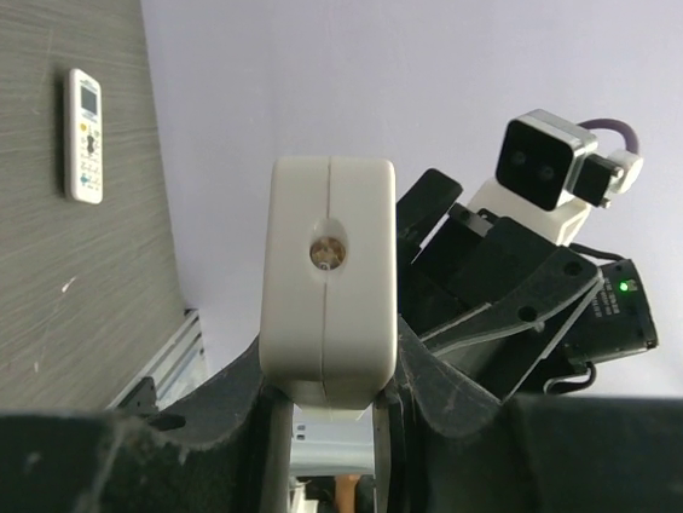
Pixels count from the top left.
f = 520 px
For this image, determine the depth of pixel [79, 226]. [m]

0.55 m, roughly.

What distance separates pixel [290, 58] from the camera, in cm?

Somewhere near 77 cm.

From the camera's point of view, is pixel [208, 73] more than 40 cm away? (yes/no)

Yes.

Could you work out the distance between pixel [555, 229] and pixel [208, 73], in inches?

It's about 25 in.

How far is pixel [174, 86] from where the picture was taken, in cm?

Approximately 78 cm.

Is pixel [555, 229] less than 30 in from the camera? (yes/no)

Yes.

